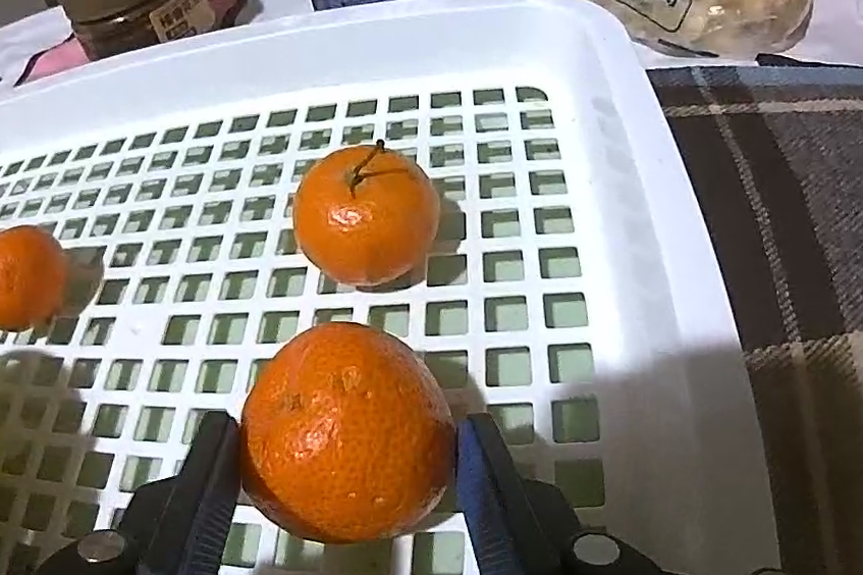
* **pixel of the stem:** [358, 175]
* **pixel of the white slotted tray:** [669, 159]
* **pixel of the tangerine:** [346, 429]
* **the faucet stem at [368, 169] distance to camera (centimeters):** not in view
